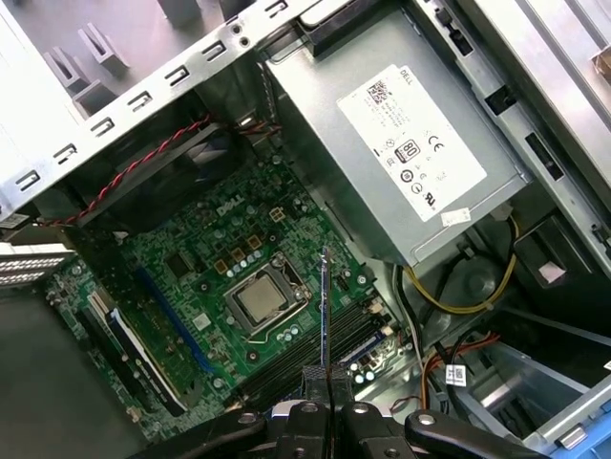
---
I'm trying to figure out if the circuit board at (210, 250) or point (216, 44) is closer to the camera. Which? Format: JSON {"value": "point (216, 44)"}
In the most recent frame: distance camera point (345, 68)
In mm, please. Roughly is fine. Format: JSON {"value_mm": 200}
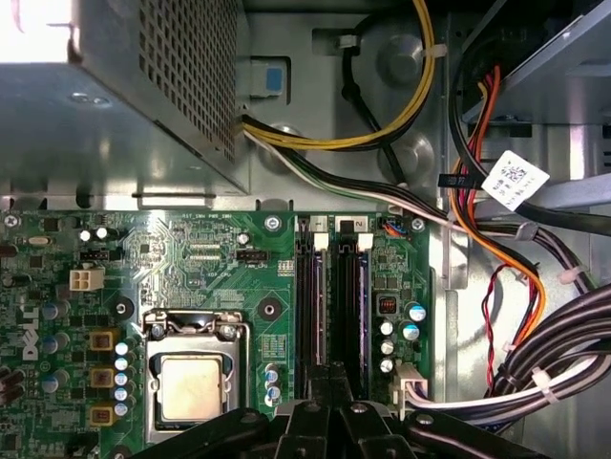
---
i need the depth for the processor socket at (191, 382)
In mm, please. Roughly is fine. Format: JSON {"value_mm": 183}
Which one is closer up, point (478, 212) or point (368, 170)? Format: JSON {"value": "point (478, 212)"}
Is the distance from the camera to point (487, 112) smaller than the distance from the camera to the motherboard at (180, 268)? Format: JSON {"value": true}
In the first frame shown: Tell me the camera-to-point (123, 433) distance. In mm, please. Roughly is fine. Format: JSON {"value_mm": 317}
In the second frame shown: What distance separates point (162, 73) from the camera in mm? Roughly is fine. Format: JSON {"value_mm": 80}
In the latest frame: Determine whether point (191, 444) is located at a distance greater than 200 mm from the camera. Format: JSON {"value": false}
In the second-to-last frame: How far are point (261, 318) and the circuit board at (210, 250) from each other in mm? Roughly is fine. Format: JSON {"value_mm": 75}
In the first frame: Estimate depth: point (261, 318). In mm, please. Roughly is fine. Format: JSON {"value_mm": 332}
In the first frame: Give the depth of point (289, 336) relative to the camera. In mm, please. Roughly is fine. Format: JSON {"value_mm": 328}
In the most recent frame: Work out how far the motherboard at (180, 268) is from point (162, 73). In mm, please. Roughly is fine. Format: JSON {"value_mm": 126}
